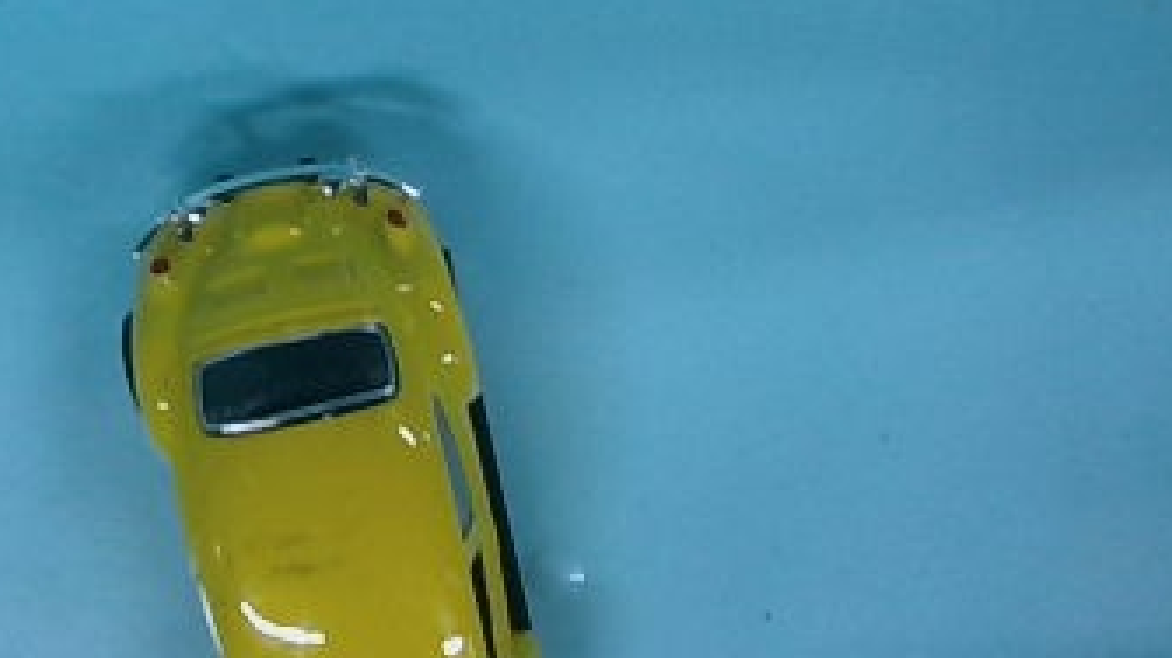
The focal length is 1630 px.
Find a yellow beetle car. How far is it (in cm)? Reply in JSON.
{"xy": [299, 362], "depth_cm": 19.4}
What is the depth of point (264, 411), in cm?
19.4
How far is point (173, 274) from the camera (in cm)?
19.9
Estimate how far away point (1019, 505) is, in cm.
23.9
